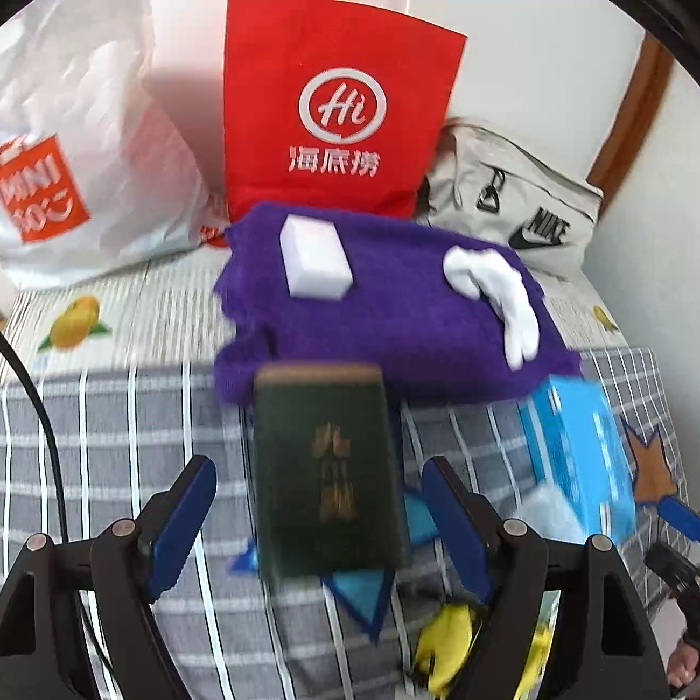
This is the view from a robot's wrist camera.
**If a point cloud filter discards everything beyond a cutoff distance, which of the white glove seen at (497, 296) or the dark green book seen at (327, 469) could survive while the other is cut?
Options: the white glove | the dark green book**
the dark green book

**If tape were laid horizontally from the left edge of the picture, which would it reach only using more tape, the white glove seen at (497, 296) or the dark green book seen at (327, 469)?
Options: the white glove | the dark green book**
the white glove

